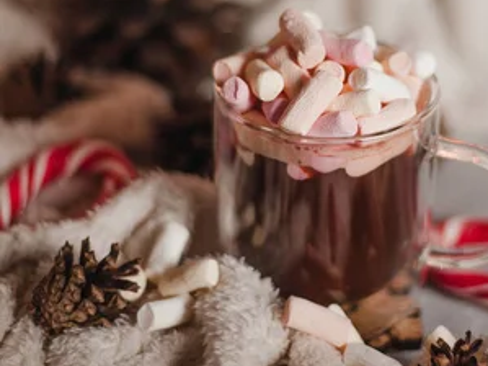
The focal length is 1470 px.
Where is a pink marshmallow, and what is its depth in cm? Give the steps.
Position in the image: (310, 103)
Opposite edges: (288, 131), (333, 75)
Apparent span = sqrt((333 - 288)^2 + (131 - 75)^2) = 72 px
Actual span: about 2.5 cm
Depth = focal length * actual span / apparent span = 1470 * 2.5 / 72 = 51.0 cm
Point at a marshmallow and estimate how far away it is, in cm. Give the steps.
Position in the image: (315, 321)
Opposite edges: (284, 306), (348, 337)
Apparent span = sqrt((348 - 284)^2 + (337 - 306)^2) = 71 px
Actual span: about 2.5 cm
Depth = focal length * actual span / apparent span = 1470 * 2.5 / 71 = 51.8 cm
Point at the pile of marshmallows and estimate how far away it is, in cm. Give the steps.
Position in the image: (322, 89)
Opposite edges: (219, 90), (426, 87)
Apparent span = sqrt((426 - 219)^2 + (90 - 87)^2) = 207 px
Actual span: about 7.4 cm
Depth = focal length * actual span / apparent span = 1470 * 7.4 / 207 = 52.6 cm
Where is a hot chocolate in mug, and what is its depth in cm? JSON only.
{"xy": [341, 201], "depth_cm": 52.5}
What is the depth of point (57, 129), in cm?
65.3
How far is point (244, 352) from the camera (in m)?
0.503
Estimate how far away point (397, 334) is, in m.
0.537
